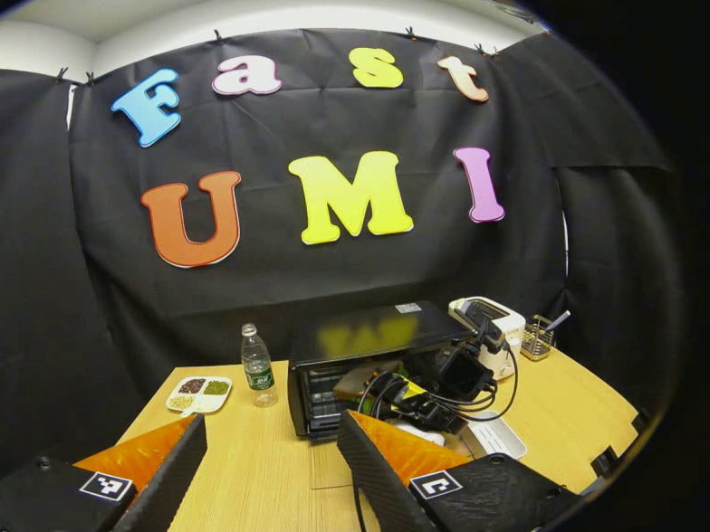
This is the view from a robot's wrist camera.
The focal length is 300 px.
<question>Out of the small divided dish at <200, 394> and the oven at <374, 346>, which is closer in?</question>
<answer>The oven.</answer>
<question>Along the viewing direction, how far away is the spot at <32, 285>?</question>
<answer>37.7 cm.</answer>
<question>Tell me: the spot at <449, 426> or the spot at <274, 223>, which is nearer the camera?</question>
<answer>The spot at <449, 426>.</answer>
<question>Camera distance of the spot at <64, 293>?</question>
<answer>48.3 cm.</answer>
<question>Camera distance of the spot at <213, 405>?</question>
<answer>48.9 cm.</answer>
<question>What's the z-distance of the spot at <327, 318> from the camera?</question>
<answer>57.7 cm.</answer>
